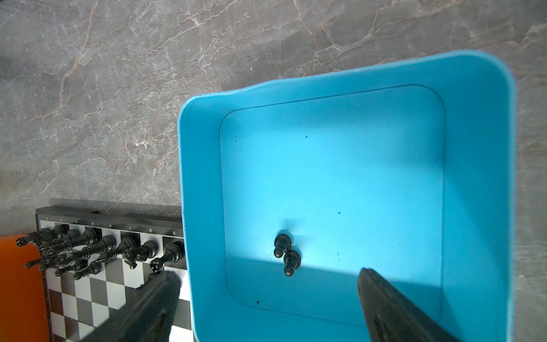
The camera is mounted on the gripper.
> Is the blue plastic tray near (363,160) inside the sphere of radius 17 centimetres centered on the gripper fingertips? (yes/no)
Yes
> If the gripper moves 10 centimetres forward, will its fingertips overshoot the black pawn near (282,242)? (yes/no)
Yes
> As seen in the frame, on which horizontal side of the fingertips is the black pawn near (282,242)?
right
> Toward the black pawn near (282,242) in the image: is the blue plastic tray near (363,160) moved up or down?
down
